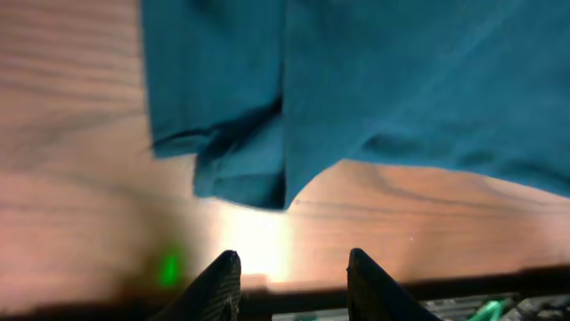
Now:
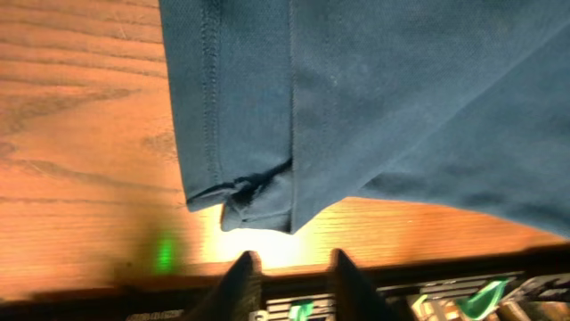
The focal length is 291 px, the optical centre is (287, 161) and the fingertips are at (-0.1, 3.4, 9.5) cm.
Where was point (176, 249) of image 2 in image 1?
[181, 262]
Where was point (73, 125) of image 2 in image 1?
[95, 139]
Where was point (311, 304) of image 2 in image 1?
[315, 320]
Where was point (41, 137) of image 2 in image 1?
[67, 149]
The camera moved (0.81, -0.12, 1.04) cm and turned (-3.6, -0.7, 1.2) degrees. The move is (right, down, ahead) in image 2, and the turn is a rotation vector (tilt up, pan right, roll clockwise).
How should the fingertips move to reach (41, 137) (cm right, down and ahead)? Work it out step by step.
In image 1: (67, 149)
Lens distortion: small
With the camera's turn undone = (67, 149) rotated by (3.6, 0.7, -1.2) degrees = (71, 135)
Parallax in x = 71 − 41 = 30 px
Pixels from centre = 71 − 287 = -216 px
Depth = (focal length × move right − pixels from centre × move ahead) / parallax = (291 × 0.81 − (-216) × 1.04) / 30 = (235.71 − (-224.64)) / 30 = 460.35 / 30 = 15.3 cm
Right of the camera ≈ -13.1 cm
Down from the camera ≈ -1.3 cm
Offset = (right, down, depth) − fingertips = (-13.1, -1.3, 15.3) − (-0.1, 3.4, 9.5) = (-13.0, -4.7, 5.8) cm
Is that point where the fingertips would close? no
